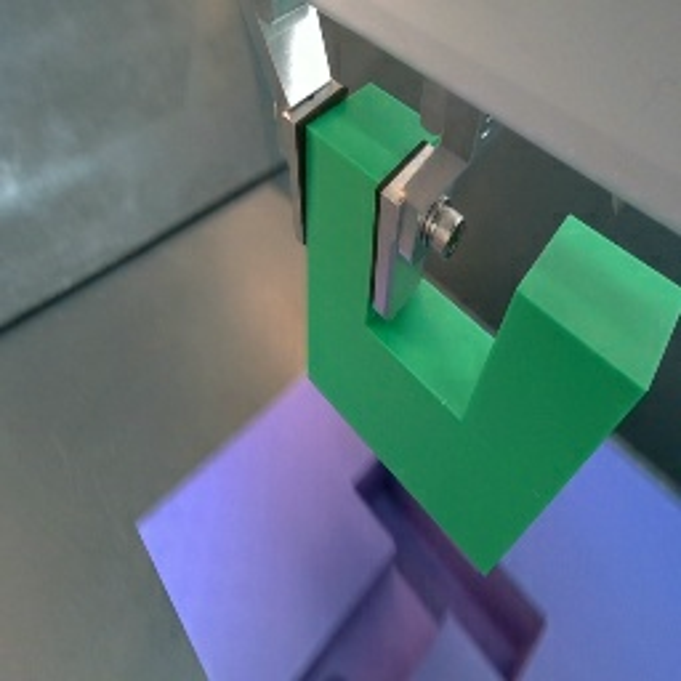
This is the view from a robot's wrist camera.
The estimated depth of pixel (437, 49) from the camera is 76 mm.
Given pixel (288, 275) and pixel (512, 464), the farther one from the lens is pixel (288, 275).
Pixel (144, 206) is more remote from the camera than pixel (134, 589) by 162 mm.
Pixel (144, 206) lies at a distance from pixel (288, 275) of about 156 mm.
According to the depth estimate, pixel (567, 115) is 65 mm from the camera.
